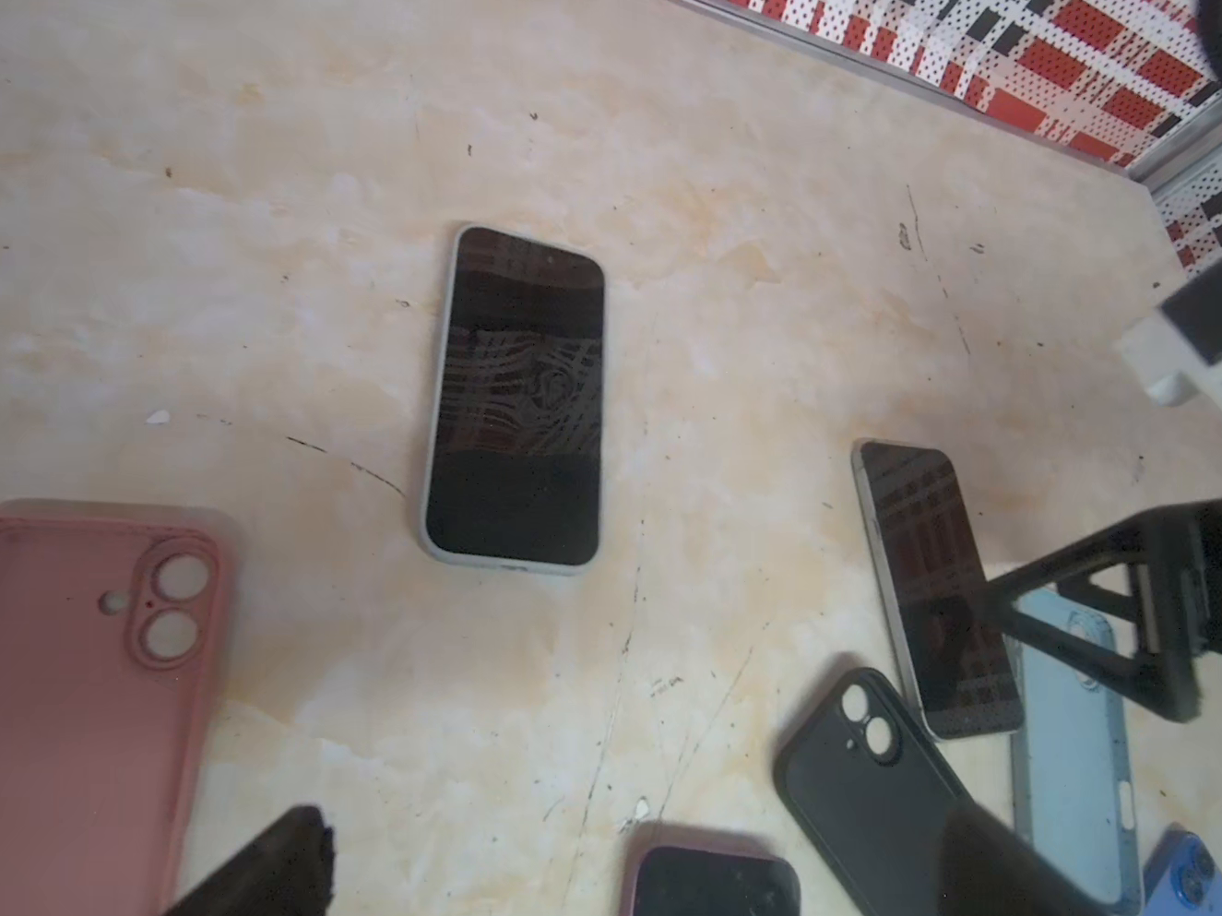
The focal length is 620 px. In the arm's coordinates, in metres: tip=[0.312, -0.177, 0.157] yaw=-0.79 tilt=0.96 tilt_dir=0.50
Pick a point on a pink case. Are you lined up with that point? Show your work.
Pink case: at (2, 865)
Spot straight below the gripper: (474, 823)
Gap right in the image: about -0.127 m
Gap up in the image: about -0.007 m
Image right, in the arm's axes = (cos(yaw), sin(yaw)) = (cos(-0.79), sin(-0.79)) = (0.704, -0.710)
Image up, in the arm's axes = (-sin(yaw), cos(yaw)) = (0.710, 0.704)
Move = gap right * image right + gap up * image up = -0.127 * (0.704, -0.710) + (-0.007) * (0.710, 0.704) = (-0.094, 0.085) m
Goal = tip + move = (0.312, -0.177) + (-0.094, 0.085) = (0.218, -0.092) m
Length of the move = sqrt((-0.094)^2 + 0.085^2) = 0.127 m
Lined up (within 0.02 m)? 0.127 >= 0.02, so no
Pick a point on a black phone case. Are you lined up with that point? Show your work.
Black phone case: at (869, 803)
Spot straight below the gripper: (474, 823)
Gap right in the image: about 0.170 m
Gap up in the image: about 0.003 m
Image right, in the arm's axes = (cos(yaw), sin(yaw)) = (cos(-0.79), sin(-0.79)) = (0.704, -0.710)
Image up, in the arm's axes = (-sin(yaw), cos(yaw)) = (0.710, 0.704)
Move = gap right * image right + gap up * image up = 0.170 * (0.704, -0.710) + 0.003 * (0.710, 0.704) = (0.122, -0.119) m
Goal = tip + move = (0.312, -0.177) + (0.122, -0.119) = (0.434, -0.296) m
Length of the move = sqrt(0.122^2 + (-0.119)^2) = 0.170 m
Lined up (within 0.02 m)? 0.170 >= 0.02, so no
